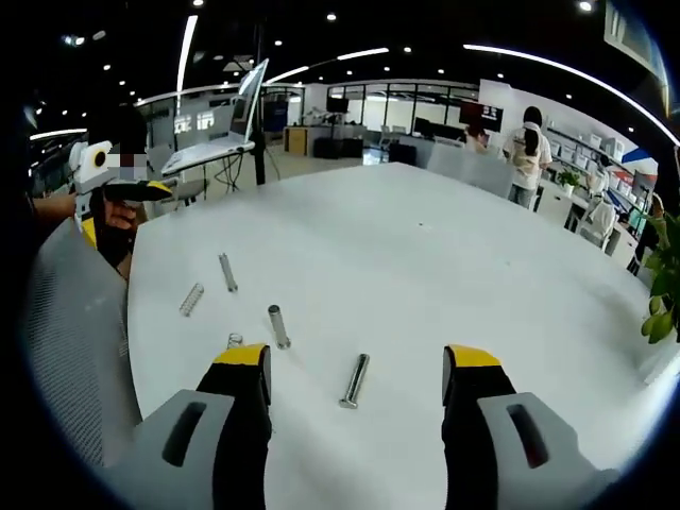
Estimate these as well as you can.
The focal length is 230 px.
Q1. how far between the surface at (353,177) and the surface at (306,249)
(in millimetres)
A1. 492 mm

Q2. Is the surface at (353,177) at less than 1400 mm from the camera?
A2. yes

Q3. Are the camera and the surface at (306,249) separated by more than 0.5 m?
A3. no

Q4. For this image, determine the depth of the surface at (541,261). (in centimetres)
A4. 40 cm.

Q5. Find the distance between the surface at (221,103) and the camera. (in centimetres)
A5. Roughly 410 cm from the viewpoint.

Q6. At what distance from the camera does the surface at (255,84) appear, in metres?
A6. Depth: 0.45 m.

